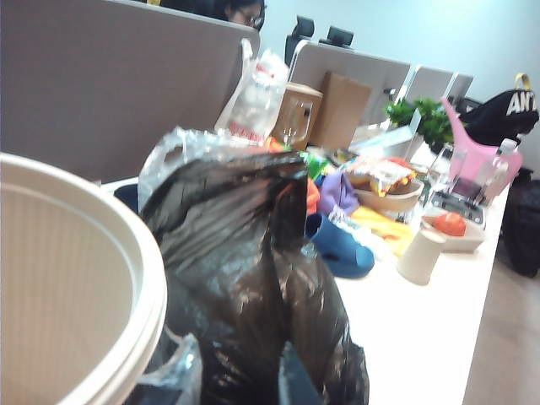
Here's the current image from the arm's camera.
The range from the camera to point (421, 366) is 578 mm.
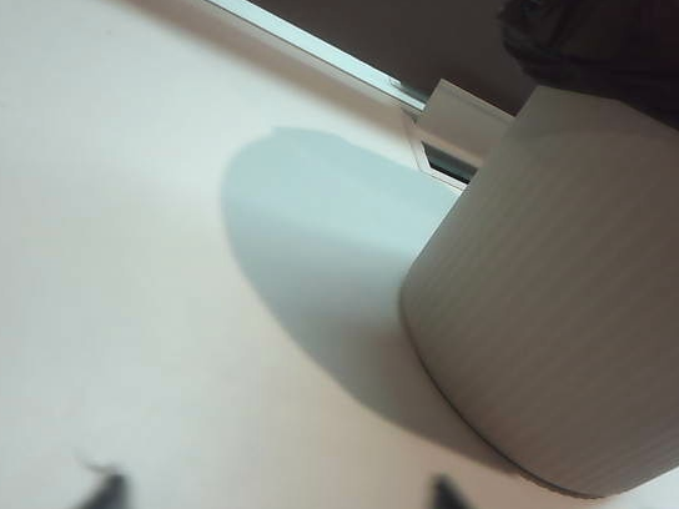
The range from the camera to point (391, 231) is 426 mm.
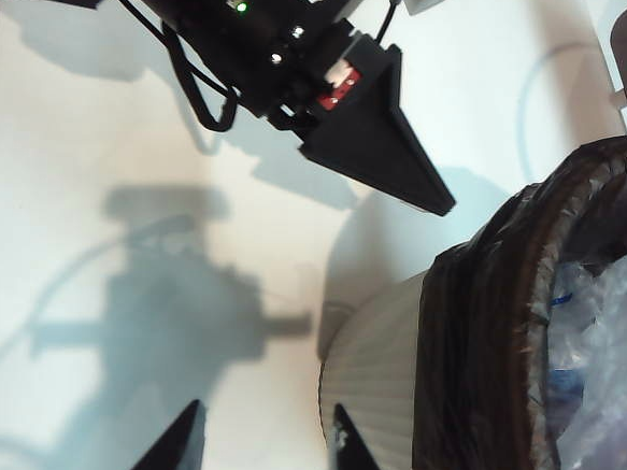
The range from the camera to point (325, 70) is 201 mm.
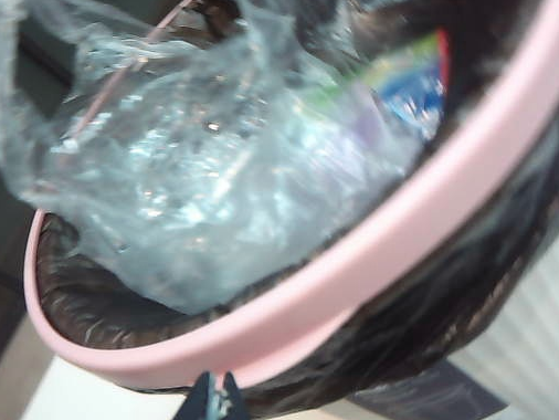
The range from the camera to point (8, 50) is 189 mm.
